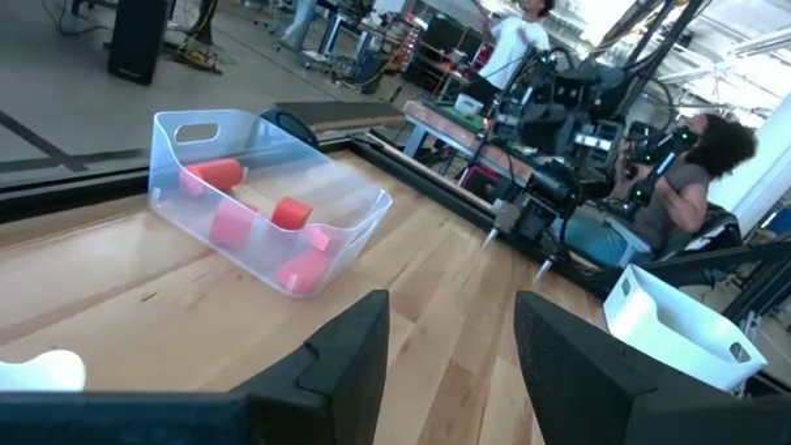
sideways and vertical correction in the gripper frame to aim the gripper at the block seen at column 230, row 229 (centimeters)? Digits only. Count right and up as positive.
-16.9, -5.6

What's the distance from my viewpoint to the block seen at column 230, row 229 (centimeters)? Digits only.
35.0

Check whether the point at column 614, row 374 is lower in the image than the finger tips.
yes

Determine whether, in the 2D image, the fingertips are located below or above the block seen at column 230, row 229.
below

